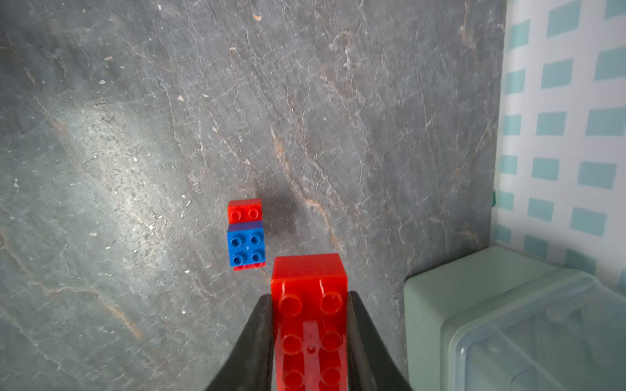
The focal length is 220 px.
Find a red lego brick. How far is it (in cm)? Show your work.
Location: (244, 209)
Edge pixels: (227, 212), (262, 209)
Apparent size = sqrt((262 - 227)^2 + (212 - 209)^2) = 35 px
Physical size: about 3.4 cm
Distance = focal length * physical size / apparent size = 220 * 3.4 / 35 = 21.4 cm
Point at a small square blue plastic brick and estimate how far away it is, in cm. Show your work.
Location: (244, 235)
Edge pixels: (227, 245), (264, 241)
Apparent size = sqrt((264 - 227)^2 + (245 - 241)^2) = 37 px
Physical size: about 3.4 cm
Distance = focal length * physical size / apparent size = 220 * 3.4 / 37 = 20.2 cm
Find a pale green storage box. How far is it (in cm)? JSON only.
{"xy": [516, 323], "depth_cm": 24.1}
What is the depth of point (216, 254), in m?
0.271
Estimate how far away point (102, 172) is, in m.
0.224
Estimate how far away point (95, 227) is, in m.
0.233
